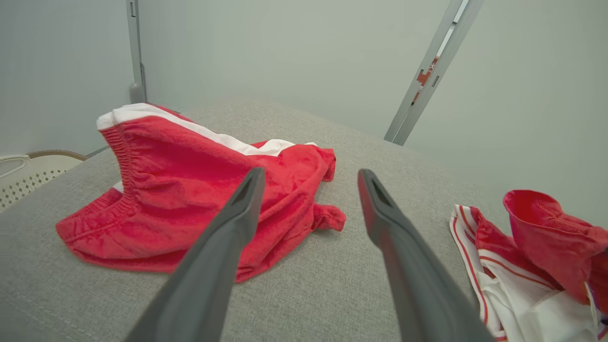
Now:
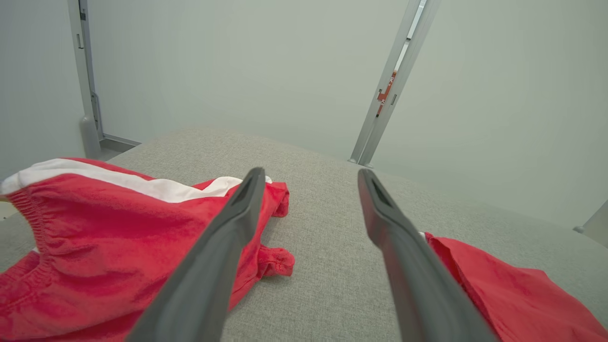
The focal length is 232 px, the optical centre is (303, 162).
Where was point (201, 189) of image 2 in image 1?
[257, 147]
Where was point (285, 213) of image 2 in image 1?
[331, 179]
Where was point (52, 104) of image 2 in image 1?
[106, 70]
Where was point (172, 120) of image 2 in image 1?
[211, 93]
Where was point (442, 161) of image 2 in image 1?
[481, 149]
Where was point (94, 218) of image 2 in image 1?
[176, 158]
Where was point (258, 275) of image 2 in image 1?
[312, 227]
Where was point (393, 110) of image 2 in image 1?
[434, 92]
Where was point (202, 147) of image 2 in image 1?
[248, 114]
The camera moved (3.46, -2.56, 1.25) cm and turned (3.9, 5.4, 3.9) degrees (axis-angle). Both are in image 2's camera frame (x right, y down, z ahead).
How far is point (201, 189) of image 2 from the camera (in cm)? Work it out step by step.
Match in image 1: (257, 147)
Lens distortion: small
With the camera's turn undone = (257, 147) rotated by (-3.9, -5.4, -3.9) degrees = (233, 167)
Disparity in x = 233 - 201 = 32 px
Pixels from centre = 233 - 303 = -70 px
Depth = (focal length * move right - pixels from centre * move ahead) / disparity = (232 * 3.46 - (-70) * 1.25) / 32 = (802.72 - (-87.5)) / 32 = 890.22 / 32 = 27.8 cm
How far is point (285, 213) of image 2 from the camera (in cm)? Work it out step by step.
Match in image 1: (331, 179)
Lens distortion: small
With the camera's turn undone = (331, 179) rotated by (-3.9, -5.4, -3.9) degrees = (311, 194)
Disparity in x = 311 - 285 = 26 px
Pixels from centre = 311 - 303 = 8 px
Depth = (focal length * move right - pixels from centre * move ahead) / disparity = (232 * 3.46 - 8 * 1.25) / 26 = (802.72 - 10) / 26 = 792.72 / 26 = 30.5 cm
